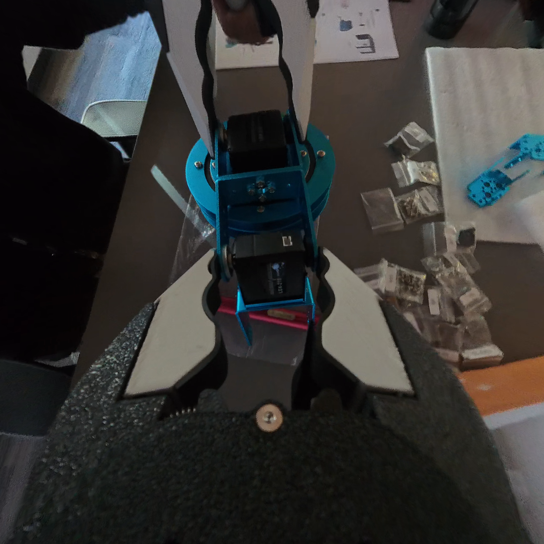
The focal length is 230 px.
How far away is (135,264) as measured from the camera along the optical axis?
0.291 meters

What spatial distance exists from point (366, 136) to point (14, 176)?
18.36 inches

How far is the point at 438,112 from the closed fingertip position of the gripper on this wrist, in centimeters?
36.3

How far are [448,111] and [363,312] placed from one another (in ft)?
1.327

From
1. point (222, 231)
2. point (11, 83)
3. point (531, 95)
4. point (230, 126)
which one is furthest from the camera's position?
point (531, 95)

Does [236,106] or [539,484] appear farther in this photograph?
[236,106]

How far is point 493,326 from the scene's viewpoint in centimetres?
26.2

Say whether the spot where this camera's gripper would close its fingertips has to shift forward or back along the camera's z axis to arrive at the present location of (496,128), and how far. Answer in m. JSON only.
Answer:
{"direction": "forward", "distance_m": 0.164}

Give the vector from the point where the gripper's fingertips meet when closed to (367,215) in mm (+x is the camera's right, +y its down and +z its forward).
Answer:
(125, -58, 145)

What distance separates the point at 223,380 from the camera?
7.7 centimetres

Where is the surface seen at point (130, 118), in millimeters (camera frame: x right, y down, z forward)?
(-300, -324, 484)

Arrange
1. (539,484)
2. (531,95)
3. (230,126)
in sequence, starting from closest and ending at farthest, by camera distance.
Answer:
(230,126)
(539,484)
(531,95)

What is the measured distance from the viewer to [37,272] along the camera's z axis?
1.071 ft

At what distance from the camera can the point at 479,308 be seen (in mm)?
264

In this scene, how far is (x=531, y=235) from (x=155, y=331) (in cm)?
41.6

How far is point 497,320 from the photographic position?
0.864 ft

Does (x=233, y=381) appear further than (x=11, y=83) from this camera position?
No

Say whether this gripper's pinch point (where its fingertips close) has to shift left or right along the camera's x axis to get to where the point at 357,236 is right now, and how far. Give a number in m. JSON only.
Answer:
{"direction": "right", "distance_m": 0.110}

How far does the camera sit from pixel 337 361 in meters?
0.068

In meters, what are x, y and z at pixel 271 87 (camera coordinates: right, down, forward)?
(-0.001, -0.282, 0.349)

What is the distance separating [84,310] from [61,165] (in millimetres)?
236

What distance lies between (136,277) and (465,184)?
440 mm

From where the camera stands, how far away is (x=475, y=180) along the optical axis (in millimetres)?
293

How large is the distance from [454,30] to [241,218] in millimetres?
490

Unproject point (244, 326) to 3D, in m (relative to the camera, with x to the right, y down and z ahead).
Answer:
(-0.020, 0.040, 0.167)

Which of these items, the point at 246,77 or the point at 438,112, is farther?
the point at 246,77

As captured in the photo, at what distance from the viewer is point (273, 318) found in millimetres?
255
